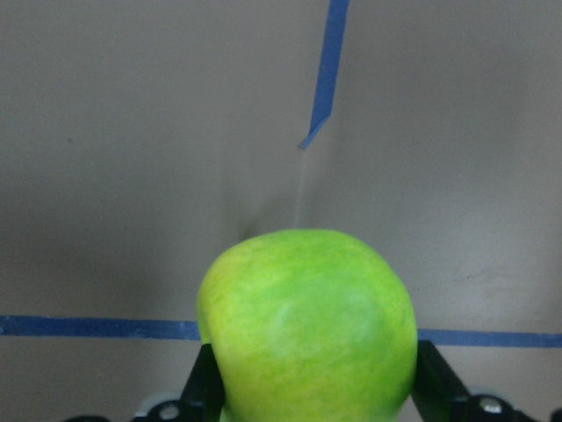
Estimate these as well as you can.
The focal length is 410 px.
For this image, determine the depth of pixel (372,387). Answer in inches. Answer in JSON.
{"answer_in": 6}
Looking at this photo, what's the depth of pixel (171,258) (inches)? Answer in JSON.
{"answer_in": 8}
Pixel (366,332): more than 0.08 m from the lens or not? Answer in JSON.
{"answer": true}
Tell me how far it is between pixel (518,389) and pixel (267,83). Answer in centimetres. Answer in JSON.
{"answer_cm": 25}
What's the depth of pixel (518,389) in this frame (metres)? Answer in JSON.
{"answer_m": 0.26}
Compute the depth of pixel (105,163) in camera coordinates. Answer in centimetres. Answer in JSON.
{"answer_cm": 19}
